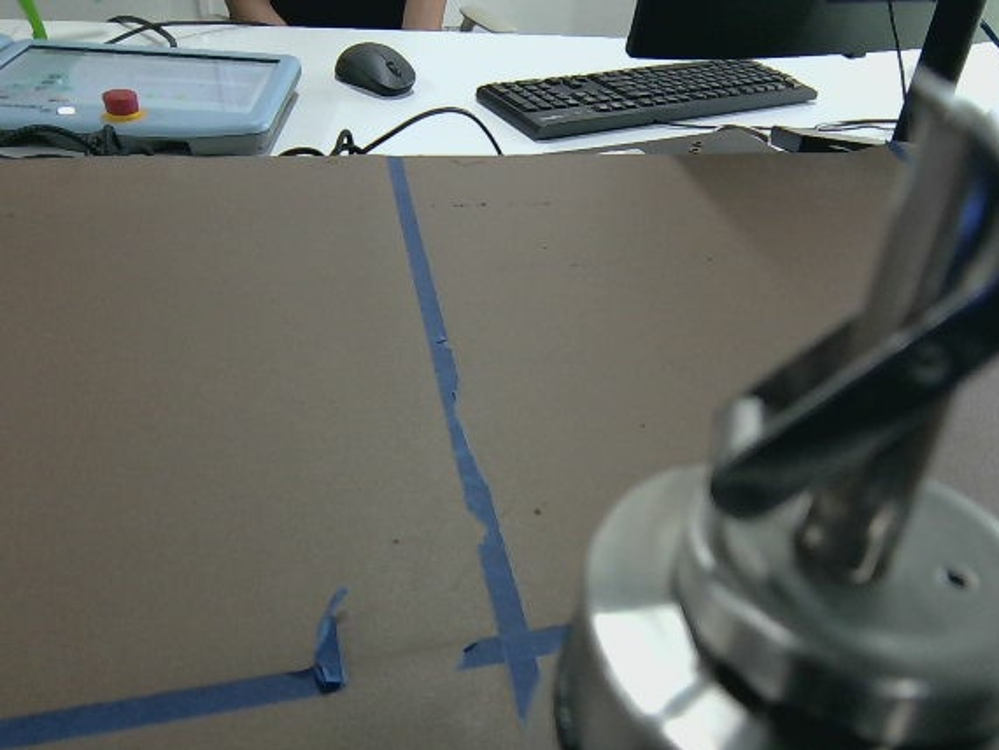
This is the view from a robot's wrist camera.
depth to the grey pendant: 80.4 centimeters
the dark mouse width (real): 9.4 centimeters
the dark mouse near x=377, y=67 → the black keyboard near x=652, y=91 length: 32.8 centimeters
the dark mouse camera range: 94.5 centimeters
